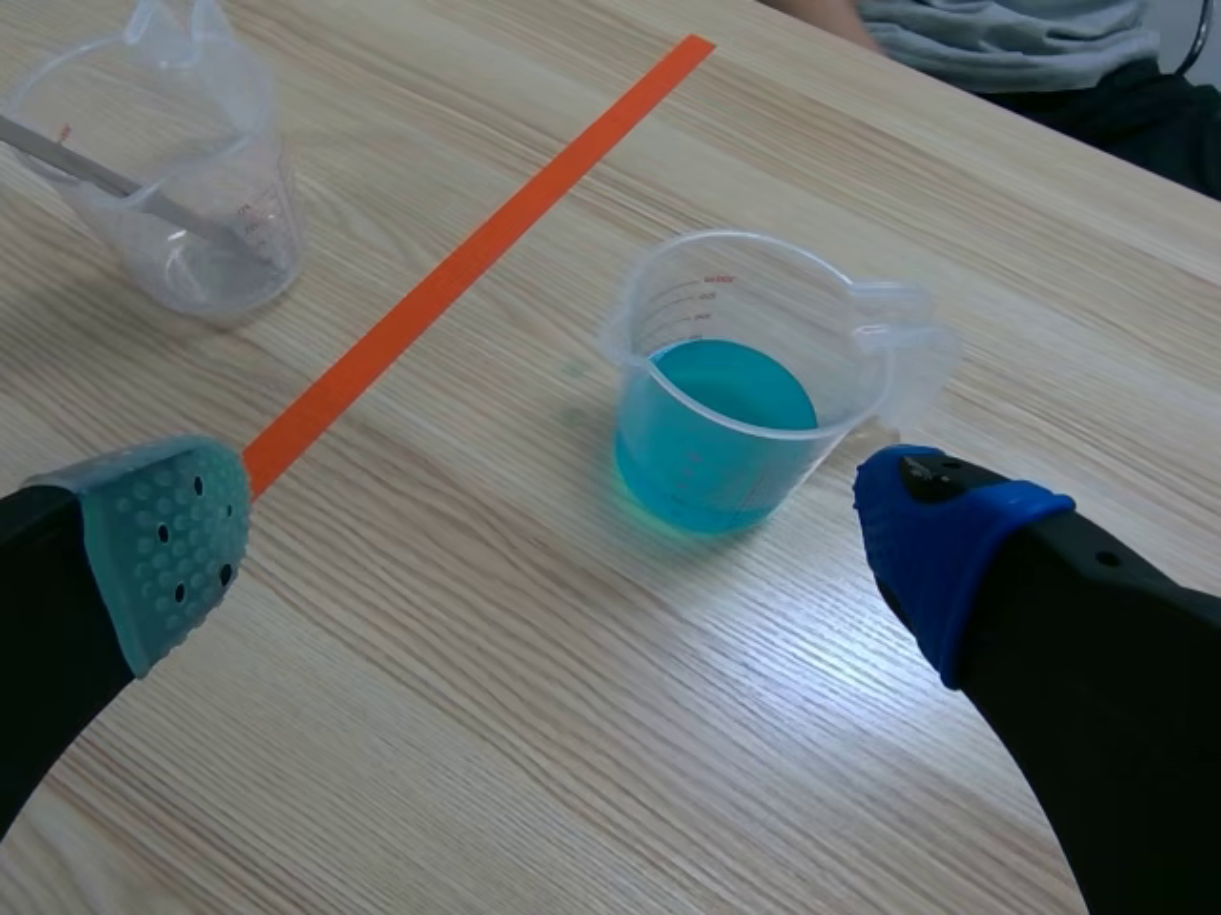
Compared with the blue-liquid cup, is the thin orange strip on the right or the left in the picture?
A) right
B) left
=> B) left
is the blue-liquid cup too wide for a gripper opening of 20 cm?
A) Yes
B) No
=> B) No
